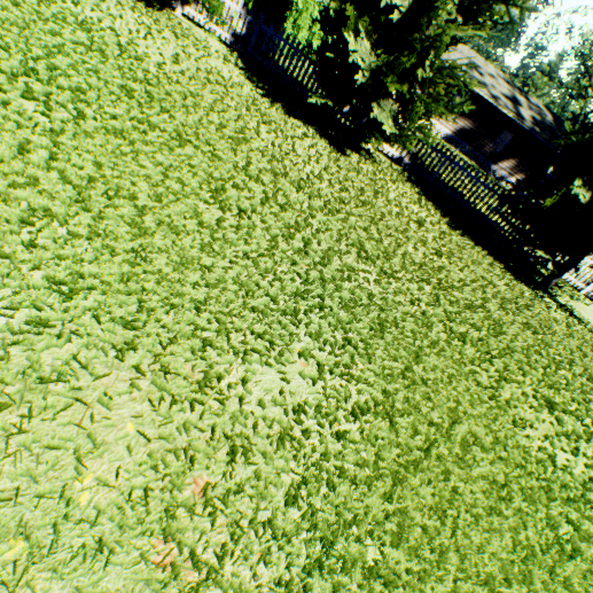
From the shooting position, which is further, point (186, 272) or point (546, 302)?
point (546, 302)

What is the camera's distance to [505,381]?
5.22 m

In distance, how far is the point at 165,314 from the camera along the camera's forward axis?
3137 millimetres

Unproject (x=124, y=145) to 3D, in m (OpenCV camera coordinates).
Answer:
(-2.06, -1.82, 4.62)

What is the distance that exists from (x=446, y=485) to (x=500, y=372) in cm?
273

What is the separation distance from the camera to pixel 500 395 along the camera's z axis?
480cm

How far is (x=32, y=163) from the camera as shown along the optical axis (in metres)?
3.69

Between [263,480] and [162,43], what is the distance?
31.9 ft

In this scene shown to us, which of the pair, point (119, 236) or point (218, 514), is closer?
point (218, 514)

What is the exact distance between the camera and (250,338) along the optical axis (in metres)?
3.37

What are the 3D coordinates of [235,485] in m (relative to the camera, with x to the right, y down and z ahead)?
(-0.38, 1.21, 2.34)

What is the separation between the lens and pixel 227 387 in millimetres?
2914

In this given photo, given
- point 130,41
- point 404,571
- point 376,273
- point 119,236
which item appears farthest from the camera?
point 130,41

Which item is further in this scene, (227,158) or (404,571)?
(227,158)

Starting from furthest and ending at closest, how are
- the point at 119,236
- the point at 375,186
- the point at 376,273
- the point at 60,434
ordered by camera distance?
the point at 375,186 → the point at 376,273 → the point at 119,236 → the point at 60,434

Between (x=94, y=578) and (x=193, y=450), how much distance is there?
80 centimetres

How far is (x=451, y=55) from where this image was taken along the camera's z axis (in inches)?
1139

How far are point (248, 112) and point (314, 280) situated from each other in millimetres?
5455

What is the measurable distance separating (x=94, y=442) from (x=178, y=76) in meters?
7.66

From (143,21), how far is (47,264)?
929 centimetres

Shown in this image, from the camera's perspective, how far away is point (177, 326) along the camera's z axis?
305 centimetres

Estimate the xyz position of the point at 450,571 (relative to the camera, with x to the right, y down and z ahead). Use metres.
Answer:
(1.13, 2.02, 2.59)

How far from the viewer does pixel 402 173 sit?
39.7ft
